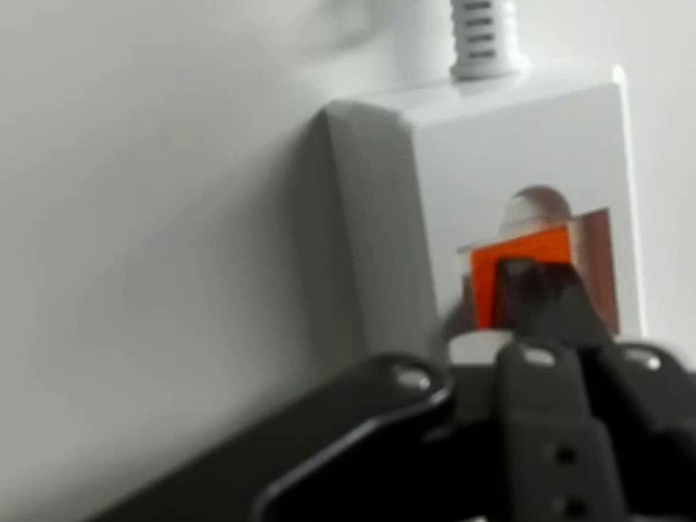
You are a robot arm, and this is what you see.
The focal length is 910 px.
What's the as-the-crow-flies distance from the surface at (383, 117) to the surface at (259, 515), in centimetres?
8.9

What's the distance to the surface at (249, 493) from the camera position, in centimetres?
9.8

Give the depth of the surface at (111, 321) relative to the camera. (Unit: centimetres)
18.6

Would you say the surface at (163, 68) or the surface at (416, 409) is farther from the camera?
surface at (163, 68)

